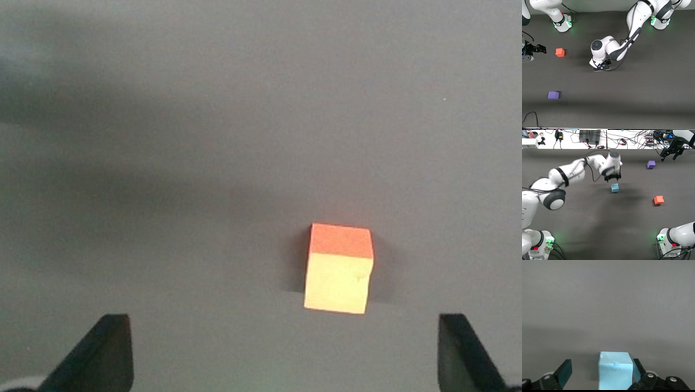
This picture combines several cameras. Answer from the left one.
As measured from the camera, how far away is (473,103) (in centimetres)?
48.0

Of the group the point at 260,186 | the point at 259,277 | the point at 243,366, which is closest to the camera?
the point at 260,186

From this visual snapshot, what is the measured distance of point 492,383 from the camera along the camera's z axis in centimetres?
11.3

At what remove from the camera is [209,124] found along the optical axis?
52.1cm

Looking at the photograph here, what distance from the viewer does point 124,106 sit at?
1.717 feet

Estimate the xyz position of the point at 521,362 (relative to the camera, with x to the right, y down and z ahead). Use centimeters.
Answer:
(29.7, 19.1, 58.9)

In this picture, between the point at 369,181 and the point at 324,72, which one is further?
the point at 369,181

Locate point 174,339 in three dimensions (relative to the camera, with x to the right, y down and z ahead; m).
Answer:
(-0.099, 0.164, 0.628)

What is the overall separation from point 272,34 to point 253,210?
7.14 inches

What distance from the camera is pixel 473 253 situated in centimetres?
54.3

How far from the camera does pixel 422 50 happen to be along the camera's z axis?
1.530 feet

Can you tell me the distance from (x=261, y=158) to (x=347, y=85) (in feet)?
0.372

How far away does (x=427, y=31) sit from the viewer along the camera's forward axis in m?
0.459

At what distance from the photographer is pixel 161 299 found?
0.608m

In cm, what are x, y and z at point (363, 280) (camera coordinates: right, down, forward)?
(9.8, 8.0, 50.2)

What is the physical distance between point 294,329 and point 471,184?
10.00 inches

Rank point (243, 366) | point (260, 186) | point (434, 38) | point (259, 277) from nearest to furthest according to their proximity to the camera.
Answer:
1. point (434, 38)
2. point (260, 186)
3. point (259, 277)
4. point (243, 366)

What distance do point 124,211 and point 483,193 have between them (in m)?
0.372

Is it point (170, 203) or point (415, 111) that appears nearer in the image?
point (415, 111)

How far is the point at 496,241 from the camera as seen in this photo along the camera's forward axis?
534 mm

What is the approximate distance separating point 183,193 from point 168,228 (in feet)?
0.152

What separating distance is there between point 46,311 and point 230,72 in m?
0.354

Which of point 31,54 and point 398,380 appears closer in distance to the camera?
point 31,54
